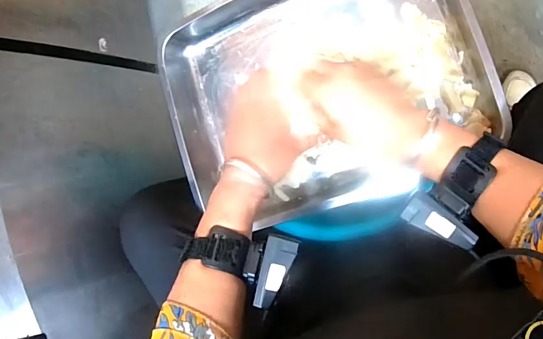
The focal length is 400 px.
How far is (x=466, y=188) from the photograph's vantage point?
0.945ft

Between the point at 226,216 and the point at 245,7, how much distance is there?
0.312 m

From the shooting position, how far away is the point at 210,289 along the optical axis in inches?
12.47

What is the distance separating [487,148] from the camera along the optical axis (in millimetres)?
284

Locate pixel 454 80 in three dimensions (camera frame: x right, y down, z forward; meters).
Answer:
(0.205, -0.105, 0.411)

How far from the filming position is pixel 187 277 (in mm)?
325

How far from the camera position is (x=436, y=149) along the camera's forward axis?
0.299 metres

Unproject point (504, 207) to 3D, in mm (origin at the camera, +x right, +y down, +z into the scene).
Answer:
(179, 29, 268)

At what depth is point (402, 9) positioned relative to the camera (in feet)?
1.386

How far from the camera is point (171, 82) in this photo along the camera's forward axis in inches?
20.70

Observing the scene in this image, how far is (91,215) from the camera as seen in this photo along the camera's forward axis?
1.765 ft

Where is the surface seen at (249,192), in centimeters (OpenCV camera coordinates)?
(-2.0, 2.0, 35.1)

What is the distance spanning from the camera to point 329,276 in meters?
0.388
